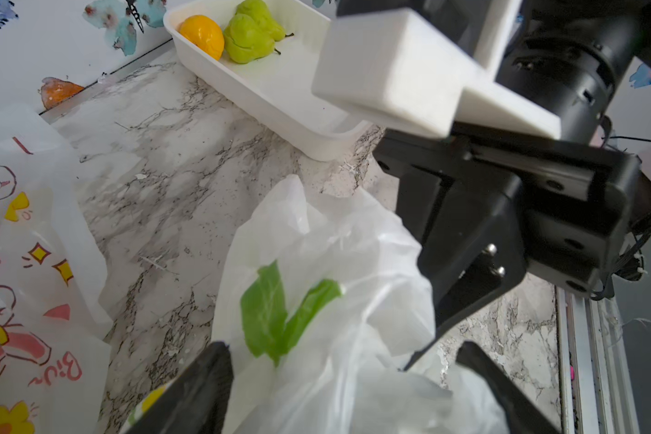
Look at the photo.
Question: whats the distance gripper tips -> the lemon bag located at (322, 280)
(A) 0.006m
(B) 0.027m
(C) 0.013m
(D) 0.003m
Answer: (B) 0.027m

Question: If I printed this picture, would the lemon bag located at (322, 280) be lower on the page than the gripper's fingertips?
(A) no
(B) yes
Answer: (A) no

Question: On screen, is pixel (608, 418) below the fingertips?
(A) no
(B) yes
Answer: (B) yes

